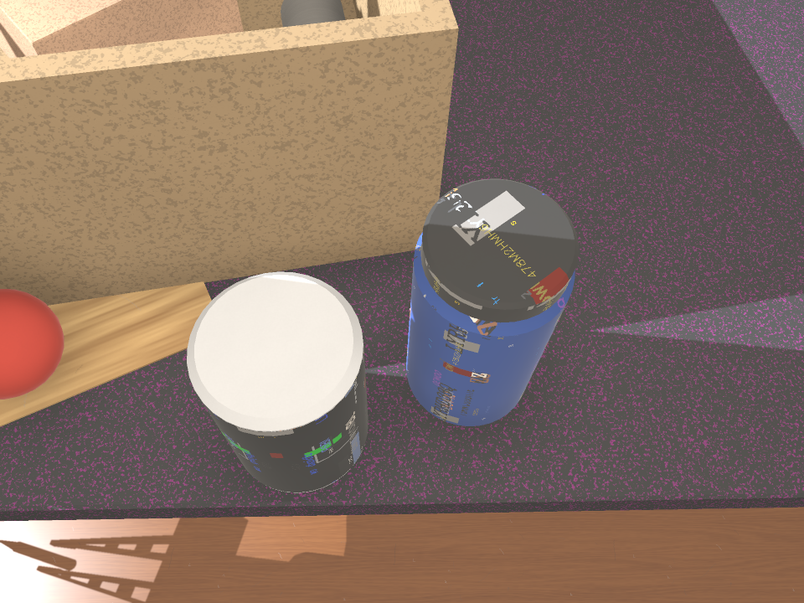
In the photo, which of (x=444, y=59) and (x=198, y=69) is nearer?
(x=198, y=69)

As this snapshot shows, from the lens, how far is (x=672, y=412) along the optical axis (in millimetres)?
394

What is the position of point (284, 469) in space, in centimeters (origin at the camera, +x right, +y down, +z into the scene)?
(-5.5, 7.9, 32.3)

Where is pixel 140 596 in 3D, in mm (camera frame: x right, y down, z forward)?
(-451, 508, 1189)

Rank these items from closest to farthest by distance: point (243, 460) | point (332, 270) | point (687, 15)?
point (243, 460) < point (332, 270) < point (687, 15)

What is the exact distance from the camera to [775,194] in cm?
47.2

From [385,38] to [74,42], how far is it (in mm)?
212

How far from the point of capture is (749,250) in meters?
0.449

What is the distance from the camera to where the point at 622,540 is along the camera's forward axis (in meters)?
1.252

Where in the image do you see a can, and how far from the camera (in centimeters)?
(283, 378), 28.0 centimeters

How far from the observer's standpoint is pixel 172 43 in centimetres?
28.7

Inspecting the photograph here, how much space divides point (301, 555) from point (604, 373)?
38.01 inches

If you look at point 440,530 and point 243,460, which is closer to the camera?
point 243,460

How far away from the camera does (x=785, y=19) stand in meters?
0.559

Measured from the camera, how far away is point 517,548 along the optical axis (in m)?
1.242

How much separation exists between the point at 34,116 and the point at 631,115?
1.281ft

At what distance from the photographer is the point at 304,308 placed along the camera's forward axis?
29.6 centimetres

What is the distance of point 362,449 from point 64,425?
0.166m
